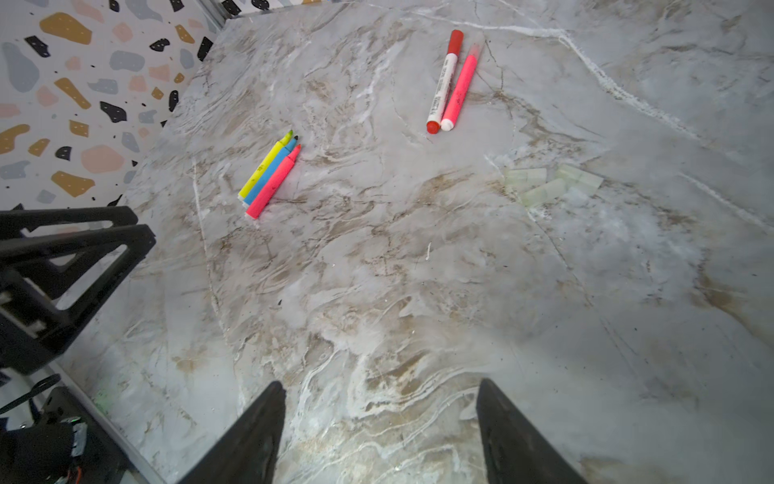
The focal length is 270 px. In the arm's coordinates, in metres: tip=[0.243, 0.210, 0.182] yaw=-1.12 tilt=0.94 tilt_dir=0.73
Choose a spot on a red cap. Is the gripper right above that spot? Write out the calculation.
Red cap: pixel (455, 42)
Spot straight below the gripper: (446, 379)
Gap right in the picture ~ 0.054 m
Gap up in the picture ~ 0.367 m
Picture right, in the arm's axes = (cos(yaw), sin(yaw)) = (cos(-1.12), sin(-1.12)) = (0.436, -0.900)
Picture up, in the arm's axes = (-sin(yaw), cos(yaw)) = (0.900, 0.436)
Move = gap right * picture right + gap up * picture up = 0.054 * (0.436, -0.900) + 0.367 * (0.900, 0.436) = (0.354, 0.111) m
Goal = tip + move = (0.243, 0.210) + (0.354, 0.111) = (0.597, 0.321) m
Length of the move = sqrt(0.354**2 + 0.111**2) = 0.371 m
Lined up (within 0.02 m)? 0.371 >= 0.02, so no
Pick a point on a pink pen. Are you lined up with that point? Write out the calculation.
Pink pen: pixel (256, 207)
Spot straight below the gripper: (446, 379)
Gap right in the picture ~ -0.235 m
Gap up in the picture ~ 0.201 m
Picture right, in the arm's axes = (cos(yaw), sin(yaw)) = (cos(-1.12), sin(-1.12)) = (0.436, -0.900)
Picture up, in the arm's axes = (-sin(yaw), cos(yaw)) = (0.900, 0.436)
Move = gap right * picture right + gap up * picture up = -0.235 * (0.436, -0.900) + 0.201 * (0.900, 0.436) = (0.078, 0.299) m
Goal = tip + move = (0.243, 0.210) + (0.078, 0.299) = (0.321, 0.509) m
Length of the move = sqrt(0.078**2 + 0.299**2) = 0.309 m
Lined up (within 0.02 m)? 0.309 >= 0.02, so no
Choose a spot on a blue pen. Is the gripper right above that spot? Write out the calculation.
Blue pen: pixel (286, 150)
Spot straight below the gripper: (446, 379)
Gap right in the picture ~ -0.195 m
Gap up in the picture ~ 0.280 m
Picture right, in the arm's axes = (cos(yaw), sin(yaw)) = (cos(-1.12), sin(-1.12)) = (0.436, -0.900)
Picture up, in the arm's axes = (-sin(yaw), cos(yaw)) = (0.900, 0.436)
Move = gap right * picture right + gap up * picture up = -0.195 * (0.436, -0.900) + 0.280 * (0.900, 0.436) = (0.167, 0.298) m
Goal = tip + move = (0.243, 0.210) + (0.167, 0.298) = (0.410, 0.508) m
Length of the move = sqrt(0.167**2 + 0.298**2) = 0.342 m
Lined up (within 0.02 m)? 0.342 >= 0.02, so no
